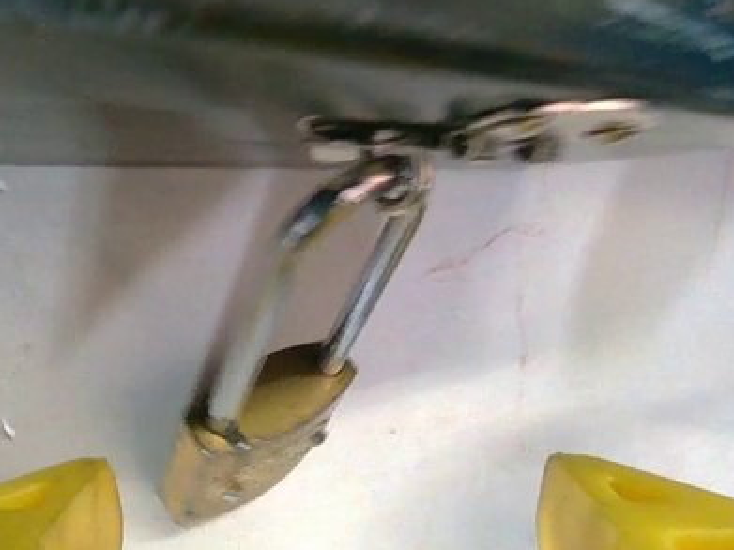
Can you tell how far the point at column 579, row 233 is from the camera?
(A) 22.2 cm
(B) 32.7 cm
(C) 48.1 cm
A
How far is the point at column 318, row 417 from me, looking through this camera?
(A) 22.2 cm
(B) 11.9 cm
B
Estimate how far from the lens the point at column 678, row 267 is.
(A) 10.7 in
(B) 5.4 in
A
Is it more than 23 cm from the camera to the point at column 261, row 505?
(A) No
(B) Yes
A
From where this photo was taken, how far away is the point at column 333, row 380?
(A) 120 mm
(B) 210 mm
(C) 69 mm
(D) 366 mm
A
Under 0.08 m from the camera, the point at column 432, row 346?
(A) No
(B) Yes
A
